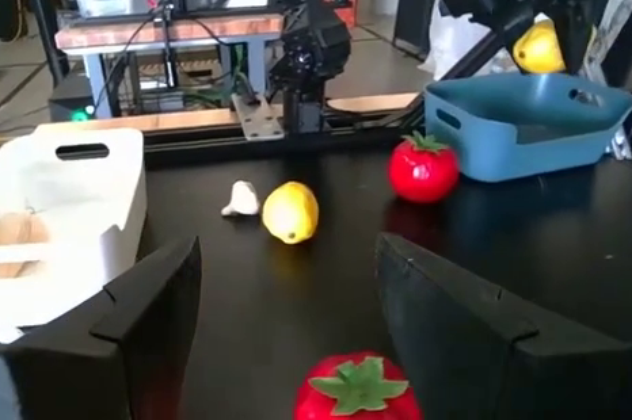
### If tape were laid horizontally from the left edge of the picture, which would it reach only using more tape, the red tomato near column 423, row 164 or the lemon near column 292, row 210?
the red tomato

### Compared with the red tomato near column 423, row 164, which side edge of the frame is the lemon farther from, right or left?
right

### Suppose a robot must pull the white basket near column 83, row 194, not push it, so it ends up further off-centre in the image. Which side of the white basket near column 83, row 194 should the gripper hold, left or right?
left

